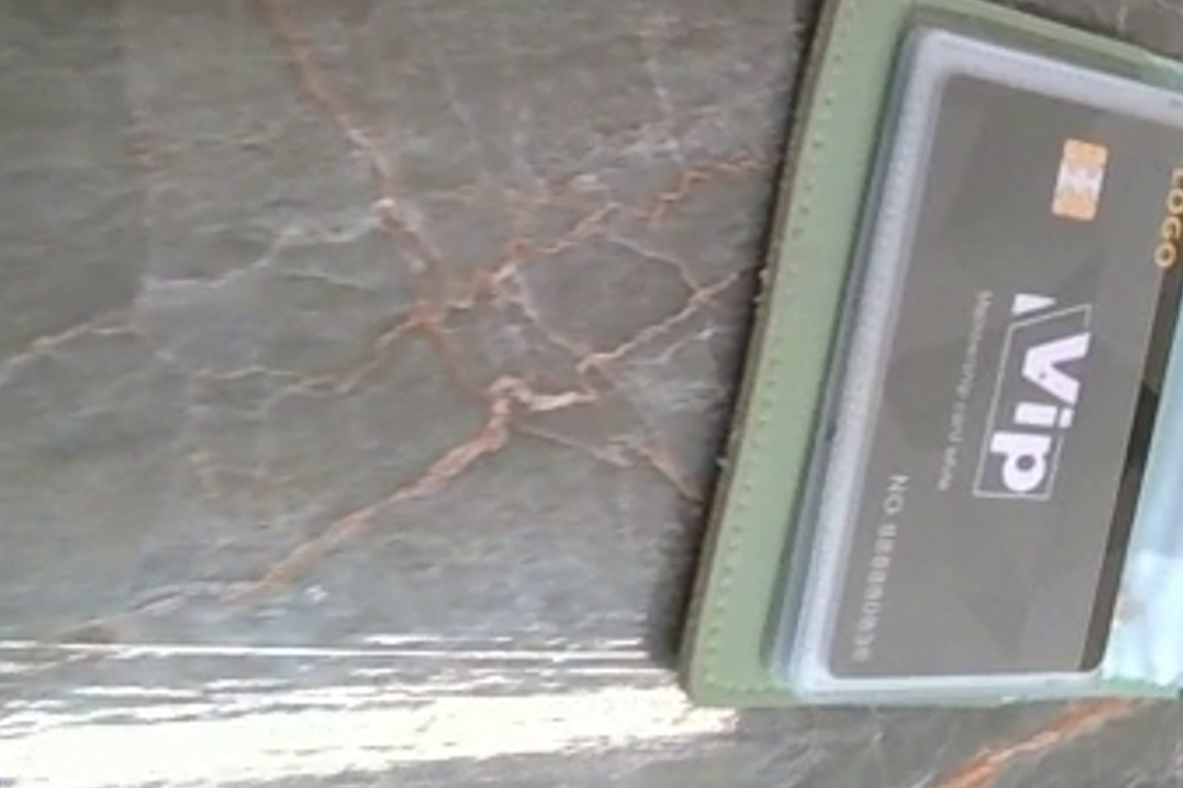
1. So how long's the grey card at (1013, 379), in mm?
~85 mm.
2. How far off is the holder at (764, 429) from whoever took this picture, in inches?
~7.4 in.
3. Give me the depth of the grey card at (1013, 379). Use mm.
~200 mm.
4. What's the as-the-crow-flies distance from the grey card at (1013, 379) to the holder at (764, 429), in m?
~0.039 m.
